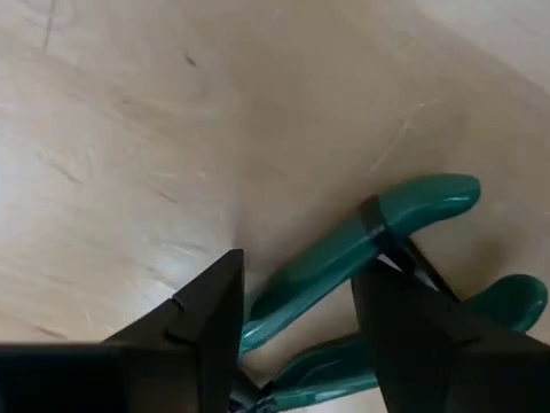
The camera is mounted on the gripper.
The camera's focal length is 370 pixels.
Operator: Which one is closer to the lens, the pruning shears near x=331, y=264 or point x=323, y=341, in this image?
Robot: pruning shears near x=331, y=264
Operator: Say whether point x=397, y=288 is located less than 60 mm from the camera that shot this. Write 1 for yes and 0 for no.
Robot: 0
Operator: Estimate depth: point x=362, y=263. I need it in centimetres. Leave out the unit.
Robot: 9.6
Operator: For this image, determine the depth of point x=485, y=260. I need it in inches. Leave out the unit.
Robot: 4.2
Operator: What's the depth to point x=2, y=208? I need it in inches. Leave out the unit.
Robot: 4.1
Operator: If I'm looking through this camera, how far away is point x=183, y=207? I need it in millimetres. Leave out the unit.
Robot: 102
